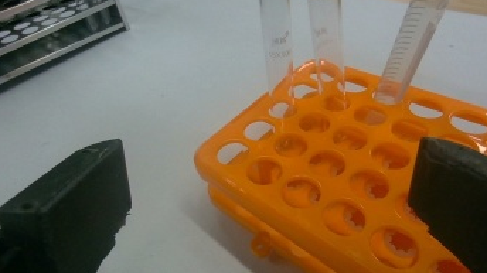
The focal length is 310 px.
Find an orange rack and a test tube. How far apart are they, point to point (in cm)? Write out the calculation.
Orange rack: at (306, 171), depth ≈ 15.2 cm
Test tube: at (330, 58), depth ≈ 16.2 cm
Offset in the image plane ≈ 6.1 cm
Depth offset = 16.2 - 15.2 = 1.0 cm
Distance = √(offset in the image plane² + depth offset²) = √(6.1² + 1.0²) = 6.2 cm
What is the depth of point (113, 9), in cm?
40.1
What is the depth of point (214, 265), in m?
0.177
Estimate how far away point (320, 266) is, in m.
0.142
